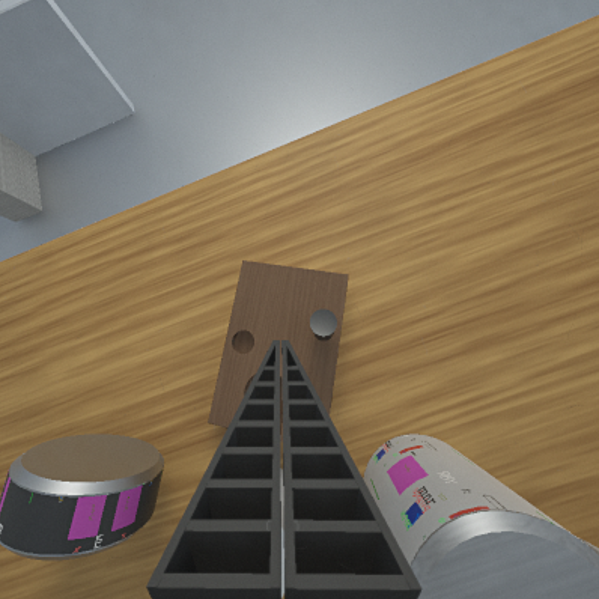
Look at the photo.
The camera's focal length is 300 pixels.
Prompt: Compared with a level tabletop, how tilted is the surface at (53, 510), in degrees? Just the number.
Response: 18

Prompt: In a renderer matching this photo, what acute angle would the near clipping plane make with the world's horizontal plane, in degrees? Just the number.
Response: 11

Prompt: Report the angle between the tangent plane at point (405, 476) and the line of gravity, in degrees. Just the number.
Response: 0

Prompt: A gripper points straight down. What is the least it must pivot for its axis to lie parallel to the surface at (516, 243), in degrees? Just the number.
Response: 90

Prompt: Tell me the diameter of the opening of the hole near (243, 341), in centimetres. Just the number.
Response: 1.7

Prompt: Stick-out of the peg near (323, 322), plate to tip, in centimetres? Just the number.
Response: 6.1

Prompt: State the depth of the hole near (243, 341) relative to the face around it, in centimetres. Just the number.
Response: 0.7

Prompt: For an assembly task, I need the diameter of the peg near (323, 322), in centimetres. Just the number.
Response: 1.4

